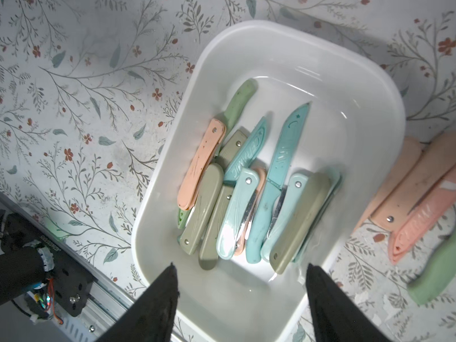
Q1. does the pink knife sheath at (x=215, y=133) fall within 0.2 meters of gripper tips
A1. yes

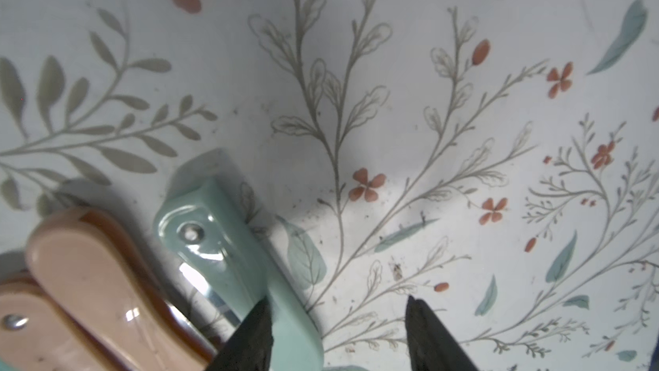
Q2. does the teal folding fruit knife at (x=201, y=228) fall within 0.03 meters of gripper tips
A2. no

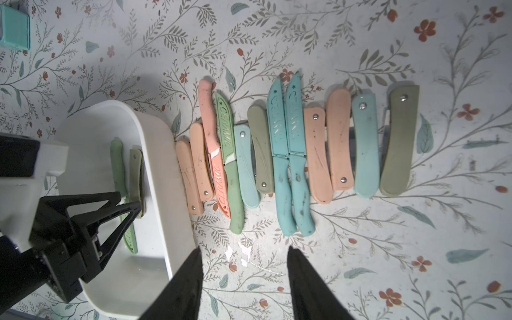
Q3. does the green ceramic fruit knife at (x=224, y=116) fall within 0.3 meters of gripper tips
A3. yes

